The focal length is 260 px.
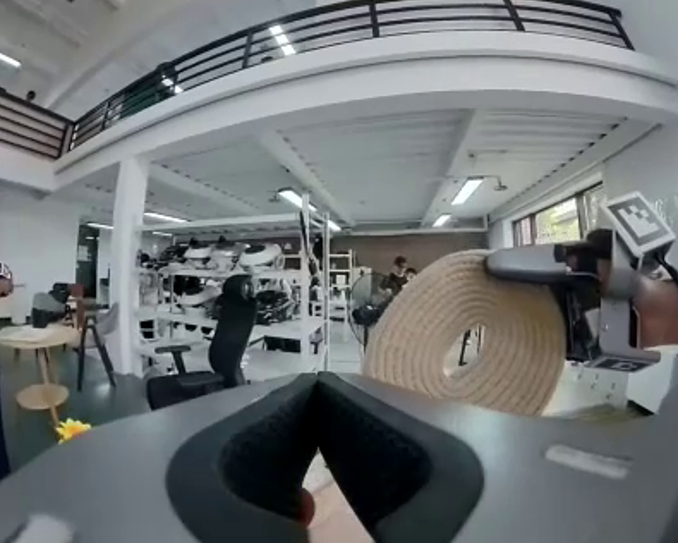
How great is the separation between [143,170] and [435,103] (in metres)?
2.96

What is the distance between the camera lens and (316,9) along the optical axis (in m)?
1.78

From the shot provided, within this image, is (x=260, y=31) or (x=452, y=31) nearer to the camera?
(x=452, y=31)

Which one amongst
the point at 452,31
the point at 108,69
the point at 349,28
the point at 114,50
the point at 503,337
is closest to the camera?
the point at 503,337

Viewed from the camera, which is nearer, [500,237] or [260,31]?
[260,31]

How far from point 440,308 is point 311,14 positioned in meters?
2.99

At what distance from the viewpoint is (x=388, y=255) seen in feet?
18.52

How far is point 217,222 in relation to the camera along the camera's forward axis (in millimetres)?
1946

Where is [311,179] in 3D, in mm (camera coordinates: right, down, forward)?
(-392, -1337, 3578)

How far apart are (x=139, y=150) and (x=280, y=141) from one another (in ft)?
5.02

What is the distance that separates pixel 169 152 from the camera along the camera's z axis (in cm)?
214.8

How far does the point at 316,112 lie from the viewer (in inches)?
67.63

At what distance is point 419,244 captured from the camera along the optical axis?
5.49m

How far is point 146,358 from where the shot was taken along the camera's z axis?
2.73 metres

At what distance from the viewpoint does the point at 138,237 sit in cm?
228.8

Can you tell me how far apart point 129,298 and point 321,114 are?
2.60 metres

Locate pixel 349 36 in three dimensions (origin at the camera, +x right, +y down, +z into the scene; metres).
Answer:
(0.134, -2.099, 1.788)

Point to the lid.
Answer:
(474, 334)
